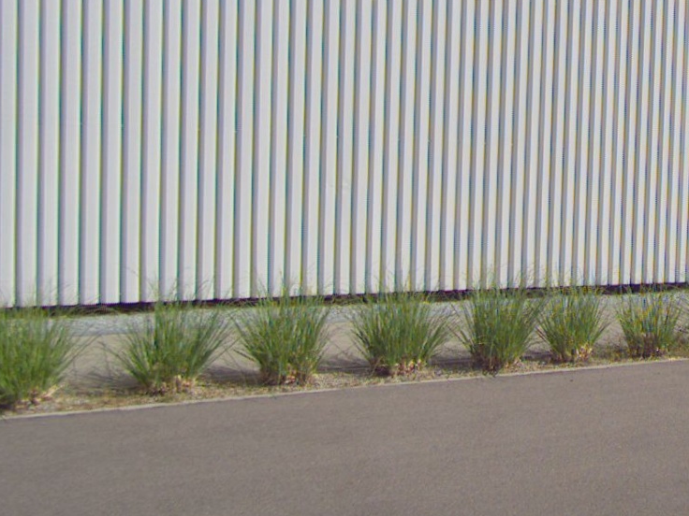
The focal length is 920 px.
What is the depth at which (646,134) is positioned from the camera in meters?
9.52

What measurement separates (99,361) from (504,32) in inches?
188

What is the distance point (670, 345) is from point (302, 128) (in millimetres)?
3725

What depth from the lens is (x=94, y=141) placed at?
808cm

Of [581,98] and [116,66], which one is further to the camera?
[581,98]

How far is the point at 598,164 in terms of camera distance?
9.41 meters

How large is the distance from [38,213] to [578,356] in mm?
4383

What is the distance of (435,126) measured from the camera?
8.97m

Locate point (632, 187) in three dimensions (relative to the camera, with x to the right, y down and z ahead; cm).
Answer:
(307, -72, 955)

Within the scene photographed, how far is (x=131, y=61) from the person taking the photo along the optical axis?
26.4 feet

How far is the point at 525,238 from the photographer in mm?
9202

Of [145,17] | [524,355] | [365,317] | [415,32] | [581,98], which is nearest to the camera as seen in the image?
[365,317]

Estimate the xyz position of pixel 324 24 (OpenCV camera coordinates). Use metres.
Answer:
(-0.17, -2.01, 8.40)

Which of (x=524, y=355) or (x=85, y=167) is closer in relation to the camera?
(x=524, y=355)

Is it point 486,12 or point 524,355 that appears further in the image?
point 486,12

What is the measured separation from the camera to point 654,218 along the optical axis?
9.67 metres

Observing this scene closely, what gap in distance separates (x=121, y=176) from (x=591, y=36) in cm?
471

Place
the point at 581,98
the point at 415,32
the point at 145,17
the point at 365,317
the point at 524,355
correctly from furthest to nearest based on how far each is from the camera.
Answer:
1. the point at 581,98
2. the point at 415,32
3. the point at 145,17
4. the point at 524,355
5. the point at 365,317

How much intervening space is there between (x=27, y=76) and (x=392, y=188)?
10.2 ft

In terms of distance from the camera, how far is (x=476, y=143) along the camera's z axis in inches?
355

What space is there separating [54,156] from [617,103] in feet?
17.6

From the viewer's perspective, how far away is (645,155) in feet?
31.3

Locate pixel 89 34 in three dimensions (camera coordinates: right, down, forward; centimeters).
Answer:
(-198, -174, 794)
